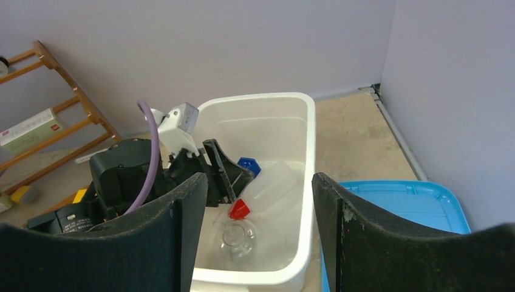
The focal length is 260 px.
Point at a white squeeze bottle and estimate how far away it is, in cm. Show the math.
Position in the image: (274, 182)
Opposite edges: (229, 217), (290, 168)
Size in the image = √((290 − 229)² + (217 − 168)²) = 78 px
Actual size ≈ 15.4 cm
Depth = focal length × actual size / size in the image = 260 × 15.4 / 78 = 51.3 cm
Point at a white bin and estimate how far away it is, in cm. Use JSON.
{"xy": [260, 125], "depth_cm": 54.0}
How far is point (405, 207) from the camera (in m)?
0.484
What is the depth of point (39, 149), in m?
0.569
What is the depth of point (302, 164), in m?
0.590
